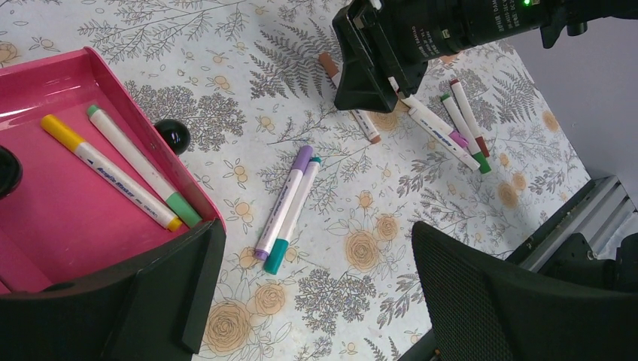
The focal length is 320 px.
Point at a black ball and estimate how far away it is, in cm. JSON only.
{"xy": [174, 131], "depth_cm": 25.5}
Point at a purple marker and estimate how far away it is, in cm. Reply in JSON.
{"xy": [284, 201], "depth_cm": 30.2}
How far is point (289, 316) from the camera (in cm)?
28.3
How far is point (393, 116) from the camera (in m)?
0.408
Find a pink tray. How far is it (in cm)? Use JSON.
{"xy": [74, 229], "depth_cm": 22.8}
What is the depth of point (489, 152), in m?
0.467
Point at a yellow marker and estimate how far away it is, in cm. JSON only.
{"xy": [52, 124], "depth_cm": 23.4}
